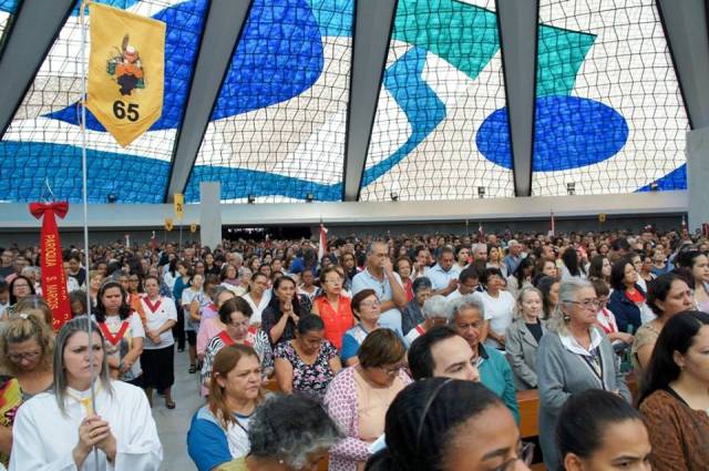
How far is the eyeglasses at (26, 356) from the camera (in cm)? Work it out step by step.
Edge pixels: (8, 359), (41, 355)
Actual size ≈ 22.9 cm
Apparent size = √((41 - 8)² + (359 - 355)²) = 33 px
Focal length ≈ 620 px
Distance from the camera = focal length · actual size / apparent size = 620 · 22.9 / 33 = 430.2 cm
